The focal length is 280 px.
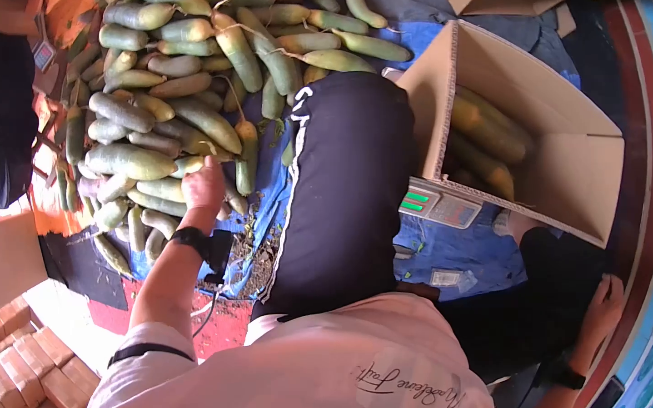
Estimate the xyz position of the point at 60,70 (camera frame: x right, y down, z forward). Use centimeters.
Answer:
(-97.2, -53.3, 59.5)

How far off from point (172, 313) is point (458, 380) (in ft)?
1.09

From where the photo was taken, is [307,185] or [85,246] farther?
[85,246]

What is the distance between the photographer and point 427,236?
0.72 metres

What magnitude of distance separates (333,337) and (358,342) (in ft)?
0.08

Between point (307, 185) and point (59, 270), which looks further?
point (59, 270)

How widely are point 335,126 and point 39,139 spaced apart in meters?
1.07

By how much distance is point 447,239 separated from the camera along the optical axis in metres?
0.73

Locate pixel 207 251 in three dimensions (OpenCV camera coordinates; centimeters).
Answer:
(-19.1, 7.7, 42.0)

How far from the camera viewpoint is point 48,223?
710 millimetres

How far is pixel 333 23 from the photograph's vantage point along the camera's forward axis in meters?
0.59

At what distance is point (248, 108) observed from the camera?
0.65 meters

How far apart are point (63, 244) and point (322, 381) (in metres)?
1.18

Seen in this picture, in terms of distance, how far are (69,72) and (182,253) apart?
0.84 metres

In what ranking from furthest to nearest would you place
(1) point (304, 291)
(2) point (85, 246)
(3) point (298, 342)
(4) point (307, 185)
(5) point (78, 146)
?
(2) point (85, 246) > (5) point (78, 146) > (1) point (304, 291) > (4) point (307, 185) > (3) point (298, 342)

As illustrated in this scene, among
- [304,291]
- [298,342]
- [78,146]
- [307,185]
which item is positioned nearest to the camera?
[298,342]

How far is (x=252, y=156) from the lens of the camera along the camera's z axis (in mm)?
656

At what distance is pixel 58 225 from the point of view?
721 millimetres

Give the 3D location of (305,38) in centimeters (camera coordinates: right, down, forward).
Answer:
(-3.6, -37.7, 55.9)

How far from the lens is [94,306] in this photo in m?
0.80

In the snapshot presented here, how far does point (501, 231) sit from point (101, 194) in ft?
3.67

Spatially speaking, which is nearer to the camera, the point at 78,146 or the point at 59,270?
the point at 78,146

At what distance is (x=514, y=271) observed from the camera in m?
0.77
